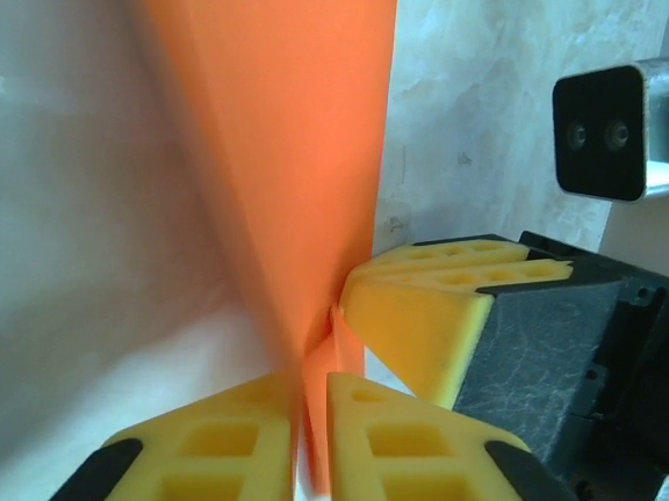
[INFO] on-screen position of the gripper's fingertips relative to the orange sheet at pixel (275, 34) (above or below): below
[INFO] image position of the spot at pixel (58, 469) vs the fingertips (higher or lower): lower
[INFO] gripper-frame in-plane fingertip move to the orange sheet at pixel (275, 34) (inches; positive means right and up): (-0.4, 2.6)
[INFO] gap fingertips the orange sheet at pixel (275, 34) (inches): 3.1
